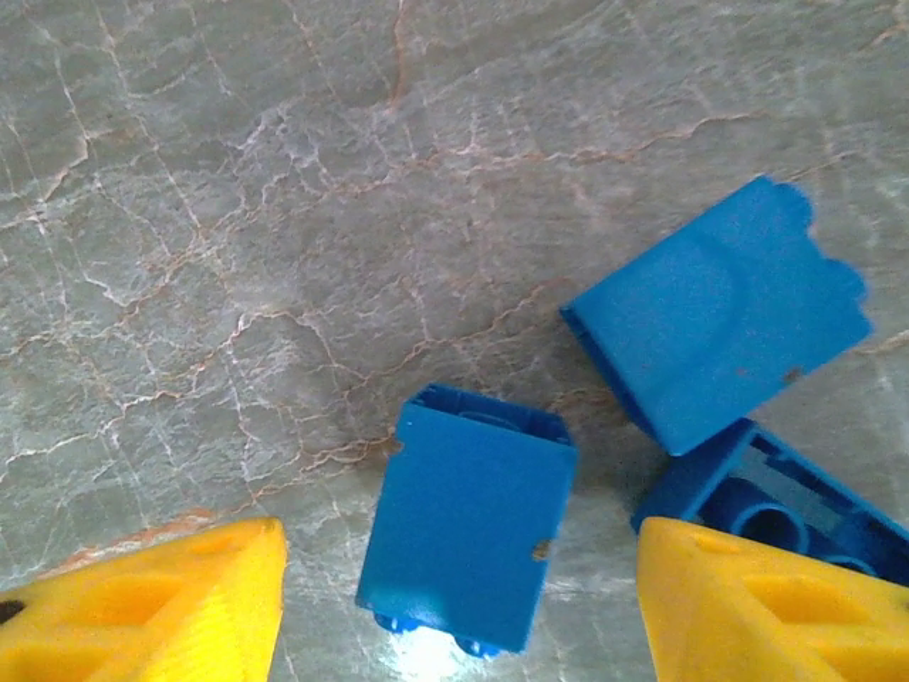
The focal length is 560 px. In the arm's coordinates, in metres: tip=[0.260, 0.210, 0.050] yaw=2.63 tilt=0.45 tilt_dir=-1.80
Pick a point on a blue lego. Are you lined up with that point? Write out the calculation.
Blue lego: pixel (466, 519)
Going straight down, the gripper lands at: (464, 538)
Offset right in the picture ~ 0.000 m
Offset up in the picture ~ 0.004 m
Picture right, in the arm's axes = (cos(yaw), sin(yaw)) = (cos(2.63), sin(2.63)) = (-0.872, 0.490)
Picture up, in the arm's axes = (-sin(yaw), cos(yaw)) = (-0.490, -0.872)
Move = offset right * picture right + offset up * picture up = 0.000 * (-0.872, 0.490) + 0.004 * (-0.490, -0.872) = (-0.002, -0.003) m
Goal = tip + move = (0.260, 0.210) + (-0.002, -0.003) = (0.258, 0.207) m
Length of the move = sqrt((-0.002)**2 + (-0.003)**2) = 0.004 m
Lined up (within 0.02 m)? 0.004 < 0.02, so yes
